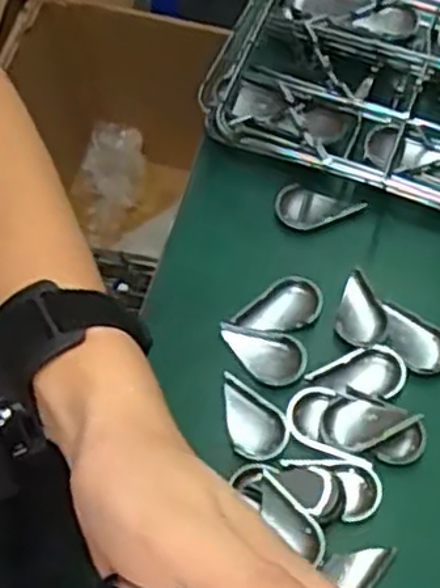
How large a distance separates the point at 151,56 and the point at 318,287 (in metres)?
0.887

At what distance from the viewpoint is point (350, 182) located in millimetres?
828

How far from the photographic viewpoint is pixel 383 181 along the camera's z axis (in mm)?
790

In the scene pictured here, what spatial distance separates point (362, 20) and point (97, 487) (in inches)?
27.92

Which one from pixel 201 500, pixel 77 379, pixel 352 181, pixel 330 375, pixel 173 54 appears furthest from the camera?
pixel 173 54

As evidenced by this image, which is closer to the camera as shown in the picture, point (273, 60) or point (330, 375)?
point (330, 375)

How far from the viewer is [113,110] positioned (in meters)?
1.657

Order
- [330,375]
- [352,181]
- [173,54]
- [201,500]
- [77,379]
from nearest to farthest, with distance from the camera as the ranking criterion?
[201,500], [77,379], [330,375], [352,181], [173,54]

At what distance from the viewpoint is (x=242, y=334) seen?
2.512 ft

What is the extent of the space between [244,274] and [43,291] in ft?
1.512

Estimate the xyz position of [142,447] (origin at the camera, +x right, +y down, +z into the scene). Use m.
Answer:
(-0.026, 0.052, 0.280)

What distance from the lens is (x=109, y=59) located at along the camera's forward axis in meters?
1.583

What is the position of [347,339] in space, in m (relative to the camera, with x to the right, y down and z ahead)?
(0.116, 0.042, 0.753)

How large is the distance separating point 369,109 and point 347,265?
15.9 centimetres

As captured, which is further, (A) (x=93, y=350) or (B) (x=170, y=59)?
(B) (x=170, y=59)

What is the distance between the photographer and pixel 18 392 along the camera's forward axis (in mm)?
341

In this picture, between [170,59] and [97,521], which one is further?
[170,59]

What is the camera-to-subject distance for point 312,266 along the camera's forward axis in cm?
79.4

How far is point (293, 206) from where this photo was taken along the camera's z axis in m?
0.822

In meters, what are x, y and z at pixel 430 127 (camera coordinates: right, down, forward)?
(0.206, -0.163, 0.819)

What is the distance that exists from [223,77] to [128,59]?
30.60 inches

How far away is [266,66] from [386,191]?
178mm

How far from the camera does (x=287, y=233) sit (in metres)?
0.816
